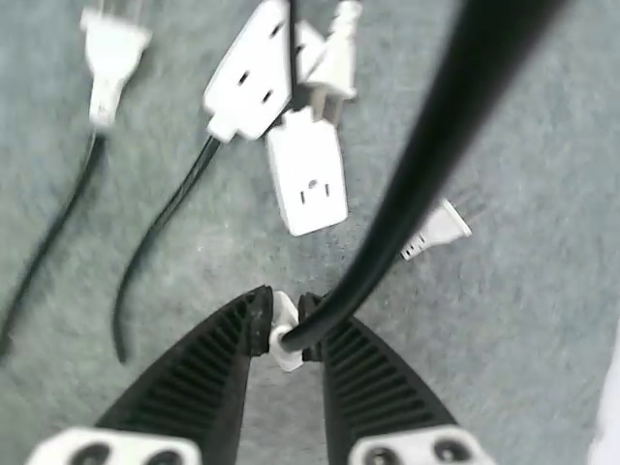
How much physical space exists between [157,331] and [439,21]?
0.209 metres

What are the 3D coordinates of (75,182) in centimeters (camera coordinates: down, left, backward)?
(-2.2, 10.7, -19.2)

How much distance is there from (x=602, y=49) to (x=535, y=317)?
0.172 metres

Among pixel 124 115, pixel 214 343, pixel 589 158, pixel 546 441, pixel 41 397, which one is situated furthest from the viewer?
pixel 546 441

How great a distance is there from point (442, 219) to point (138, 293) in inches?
6.44

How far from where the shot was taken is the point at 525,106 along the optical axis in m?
0.243

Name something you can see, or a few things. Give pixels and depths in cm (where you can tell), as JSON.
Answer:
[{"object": "white plug", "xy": [286, 354]}, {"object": "table", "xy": [528, 321], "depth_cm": 30.4}]

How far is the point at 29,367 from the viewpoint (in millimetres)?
215

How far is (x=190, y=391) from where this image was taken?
0.293 ft

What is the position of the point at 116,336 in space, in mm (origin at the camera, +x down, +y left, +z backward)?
(52, 103, -222)

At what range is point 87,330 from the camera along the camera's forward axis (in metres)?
0.216

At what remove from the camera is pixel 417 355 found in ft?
0.934

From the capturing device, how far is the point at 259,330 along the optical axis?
4.55 inches

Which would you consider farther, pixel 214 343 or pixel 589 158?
pixel 589 158

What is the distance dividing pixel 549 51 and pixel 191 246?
215 mm

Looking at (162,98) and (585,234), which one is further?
(585,234)

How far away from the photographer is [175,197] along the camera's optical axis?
0.676ft

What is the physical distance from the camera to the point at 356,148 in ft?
0.731
